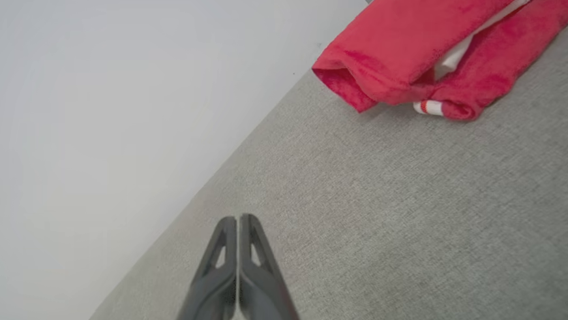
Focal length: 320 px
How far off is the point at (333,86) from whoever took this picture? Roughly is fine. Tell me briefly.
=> About 0.28 m.
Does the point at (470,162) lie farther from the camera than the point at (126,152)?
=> No
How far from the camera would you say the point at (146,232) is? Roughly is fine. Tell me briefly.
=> 0.61 m.
